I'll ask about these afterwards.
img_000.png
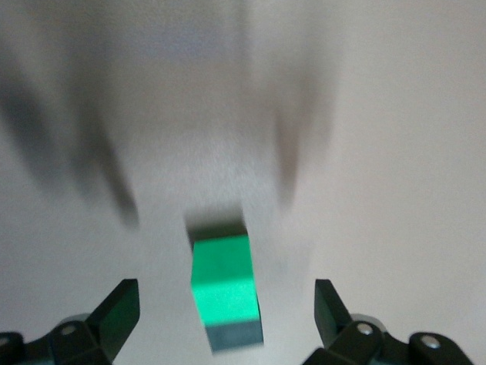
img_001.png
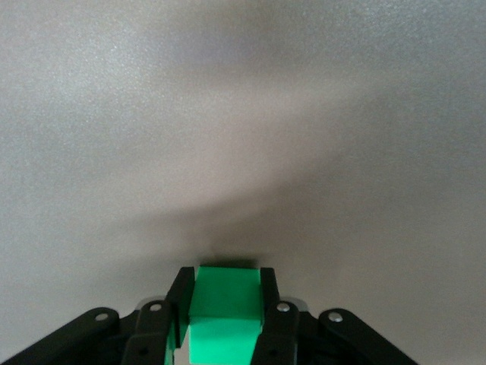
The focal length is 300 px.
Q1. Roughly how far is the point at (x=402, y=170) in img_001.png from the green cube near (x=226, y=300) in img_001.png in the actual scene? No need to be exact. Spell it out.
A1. four inches

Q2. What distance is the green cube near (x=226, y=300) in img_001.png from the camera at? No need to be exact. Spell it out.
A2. six inches

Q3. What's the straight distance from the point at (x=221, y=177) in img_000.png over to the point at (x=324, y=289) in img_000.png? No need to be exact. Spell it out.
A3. three inches

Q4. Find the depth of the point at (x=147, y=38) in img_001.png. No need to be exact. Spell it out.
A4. five inches

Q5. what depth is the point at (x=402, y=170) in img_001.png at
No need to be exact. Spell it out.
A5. six inches

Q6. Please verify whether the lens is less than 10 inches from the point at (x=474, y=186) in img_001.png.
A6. yes

